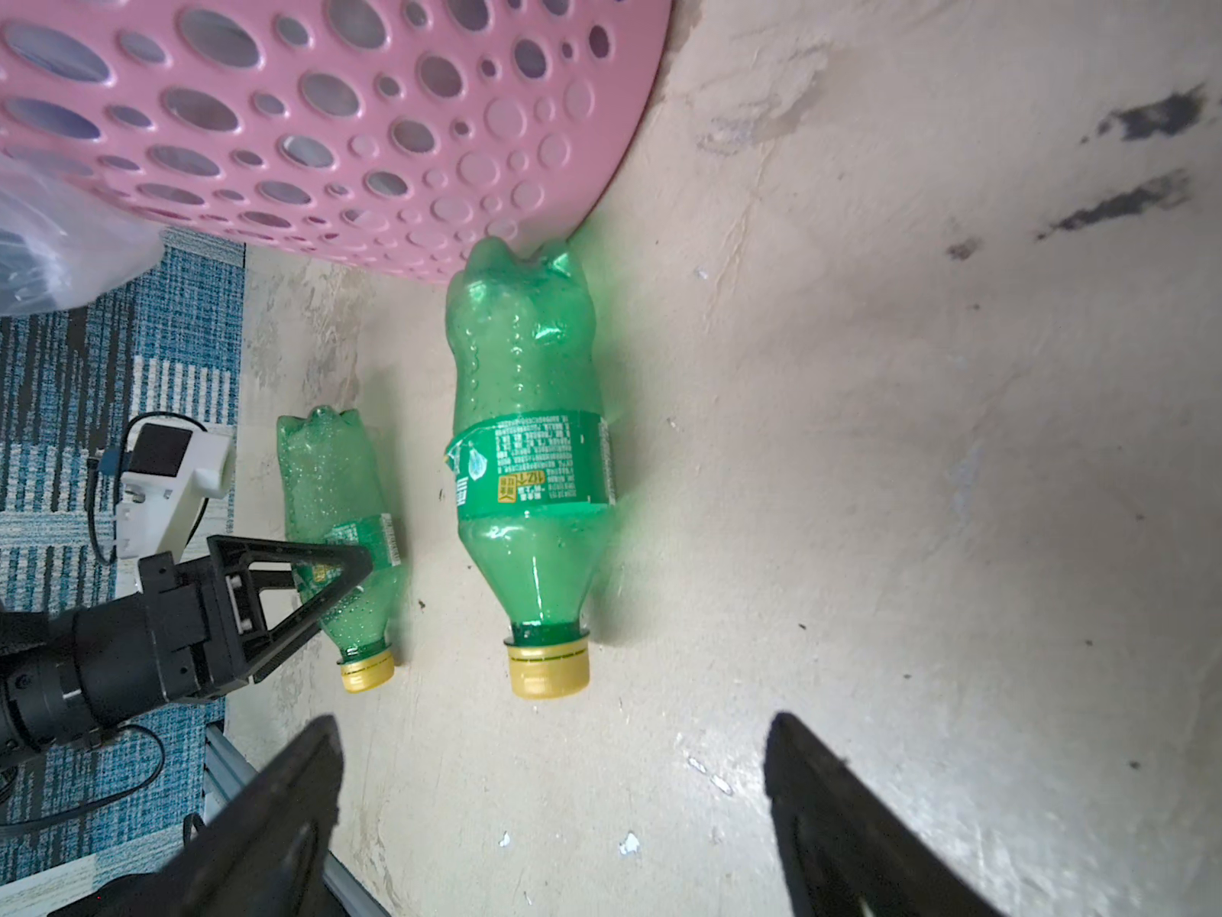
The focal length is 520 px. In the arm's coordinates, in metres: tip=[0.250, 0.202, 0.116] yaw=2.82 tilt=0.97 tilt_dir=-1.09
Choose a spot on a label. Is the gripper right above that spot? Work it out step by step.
Label: pixel (522, 460)
Where the gripper would land: (777, 654)
Gap right in the picture ≈ -0.059 m
Gap up in the picture ≈ 0.059 m
Picture right, in the arm's axes = (cos(yaw), sin(yaw)) = (cos(2.82), sin(2.82)) = (-0.949, 0.316)
Picture up, in the arm's axes = (-sin(yaw), cos(yaw)) = (-0.316, -0.949)
Move = gap right · picture right + gap up · picture up = -0.059 · (-0.949, 0.316) + 0.059 · (-0.316, -0.949) = (0.037, -0.075) m
Goal = tip + move = (0.250, 0.202) + (0.037, -0.075) = (0.287, 0.127) m
Distance to move = √(0.037² + (-0.075)²) = 0.084 m
Lined up (within 0.02 m)? 0.084 ≥ 0.02, so no
